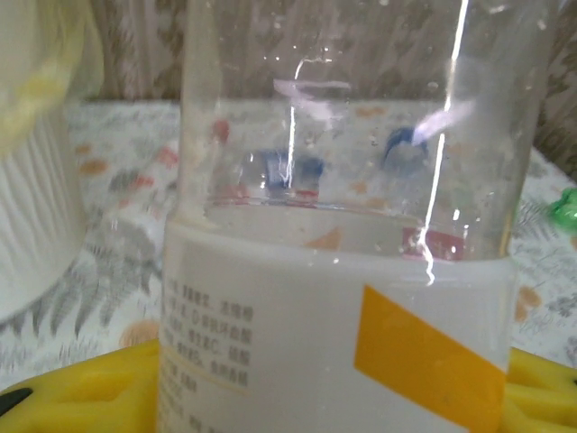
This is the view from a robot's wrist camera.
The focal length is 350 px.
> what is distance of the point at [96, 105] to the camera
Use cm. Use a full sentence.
The distance between the lens and the point at [96, 105] is 51.2 cm.
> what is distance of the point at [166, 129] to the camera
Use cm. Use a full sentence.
The distance between the lens and the point at [166, 129] is 50.8 cm.
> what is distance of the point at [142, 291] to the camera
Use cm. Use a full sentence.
The distance between the lens and the point at [142, 291] is 33.7 cm.
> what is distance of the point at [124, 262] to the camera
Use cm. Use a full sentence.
The distance between the lens and the point at [124, 262] is 35.5 cm.
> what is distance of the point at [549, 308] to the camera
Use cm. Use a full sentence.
The distance between the lens and the point at [549, 308] is 42.7 cm.
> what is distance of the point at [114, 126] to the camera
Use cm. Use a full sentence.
The distance between the lens and the point at [114, 126] is 48.9 cm.
